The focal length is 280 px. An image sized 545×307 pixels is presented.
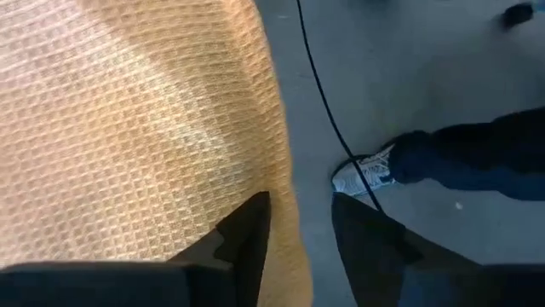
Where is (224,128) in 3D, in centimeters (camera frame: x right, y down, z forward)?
(-2.0, -1.1, 11.0)

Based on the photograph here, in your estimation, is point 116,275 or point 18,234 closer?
point 116,275

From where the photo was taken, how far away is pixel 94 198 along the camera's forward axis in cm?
10.8

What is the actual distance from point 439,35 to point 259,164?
626 mm

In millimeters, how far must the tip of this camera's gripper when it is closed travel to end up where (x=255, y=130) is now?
35

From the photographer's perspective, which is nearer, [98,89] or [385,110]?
[98,89]

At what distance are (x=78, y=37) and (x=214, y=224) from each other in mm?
87

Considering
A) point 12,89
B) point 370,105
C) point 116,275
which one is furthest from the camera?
point 370,105

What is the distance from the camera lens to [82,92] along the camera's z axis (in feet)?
0.344

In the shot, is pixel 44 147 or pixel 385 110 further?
pixel 385 110

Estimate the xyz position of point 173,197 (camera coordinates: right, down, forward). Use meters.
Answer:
(-0.040, 0.016, 0.109)

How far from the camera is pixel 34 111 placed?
0.339ft

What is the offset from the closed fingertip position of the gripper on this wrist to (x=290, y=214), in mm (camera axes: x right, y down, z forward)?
(-3, 6, 7)

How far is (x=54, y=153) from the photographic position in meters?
0.106

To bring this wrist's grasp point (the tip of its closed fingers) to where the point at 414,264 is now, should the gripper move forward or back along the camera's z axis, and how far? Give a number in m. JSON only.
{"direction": "back", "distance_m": 0.053}

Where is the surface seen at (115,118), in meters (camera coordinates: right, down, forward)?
(-0.062, -0.015, 0.107)

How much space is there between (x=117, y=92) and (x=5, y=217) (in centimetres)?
6.4

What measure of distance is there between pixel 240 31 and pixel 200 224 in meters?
0.079

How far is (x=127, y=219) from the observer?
109 mm

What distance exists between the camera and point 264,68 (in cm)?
11.2

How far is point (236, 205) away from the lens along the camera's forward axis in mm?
113

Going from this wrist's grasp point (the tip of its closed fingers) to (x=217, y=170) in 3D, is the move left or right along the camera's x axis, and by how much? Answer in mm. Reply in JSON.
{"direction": "left", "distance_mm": 33}

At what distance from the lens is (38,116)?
0.341 ft

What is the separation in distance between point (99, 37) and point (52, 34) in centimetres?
1.6

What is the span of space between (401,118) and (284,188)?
0.538 m

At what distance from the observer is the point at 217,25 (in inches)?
4.26

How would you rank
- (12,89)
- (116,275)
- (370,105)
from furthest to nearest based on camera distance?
1. (370,105)
2. (12,89)
3. (116,275)
